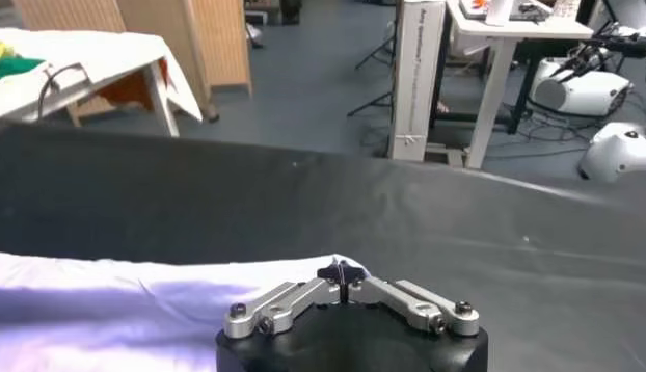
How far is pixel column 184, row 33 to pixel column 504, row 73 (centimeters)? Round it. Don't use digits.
One hundred eighty centimetres.
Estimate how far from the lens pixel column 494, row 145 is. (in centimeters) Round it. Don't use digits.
Two hundred three centimetres.
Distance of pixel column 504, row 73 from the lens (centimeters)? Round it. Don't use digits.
One hundred twenty-one centimetres.
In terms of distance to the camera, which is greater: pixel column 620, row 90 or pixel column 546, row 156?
Pixel column 620, row 90.
